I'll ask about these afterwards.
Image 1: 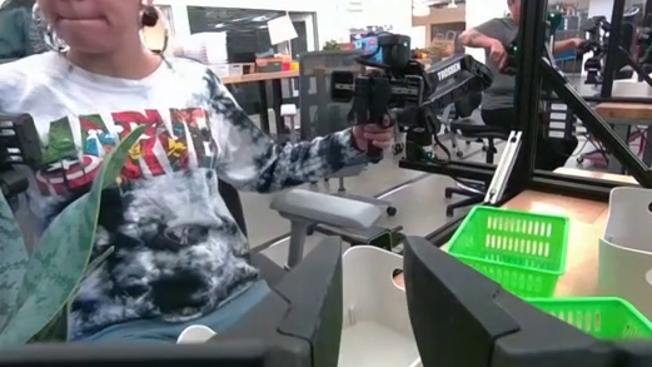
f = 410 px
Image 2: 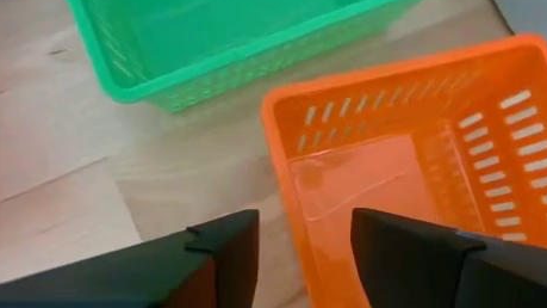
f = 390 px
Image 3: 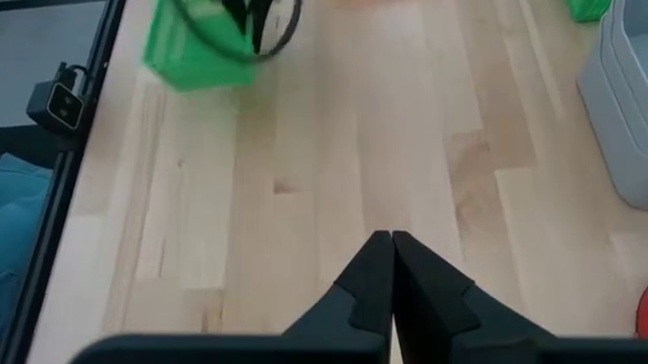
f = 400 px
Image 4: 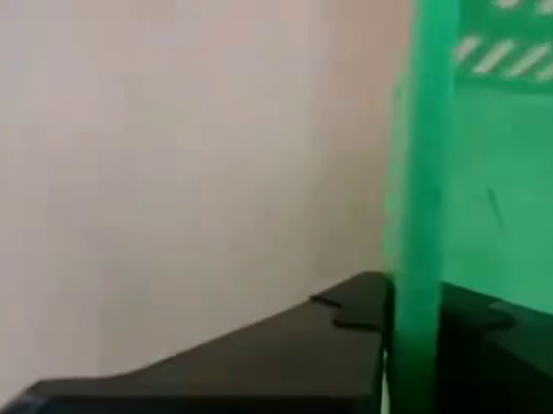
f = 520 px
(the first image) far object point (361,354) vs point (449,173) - Point (449,173)
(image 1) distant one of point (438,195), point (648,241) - Point (438,195)
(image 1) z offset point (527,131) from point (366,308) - 30.4 centimeters
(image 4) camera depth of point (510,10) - 12.8 centimeters
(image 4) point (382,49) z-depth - 15.6 centimeters
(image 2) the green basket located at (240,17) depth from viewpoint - 19.4 centimeters
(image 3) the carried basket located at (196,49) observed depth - 43.1 centimeters
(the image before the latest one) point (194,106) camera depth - 50.5 centimeters
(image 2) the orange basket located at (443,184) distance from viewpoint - 18.7 centimeters
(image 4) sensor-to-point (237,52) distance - 15.4 centimeters
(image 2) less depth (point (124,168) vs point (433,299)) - Point (433,299)
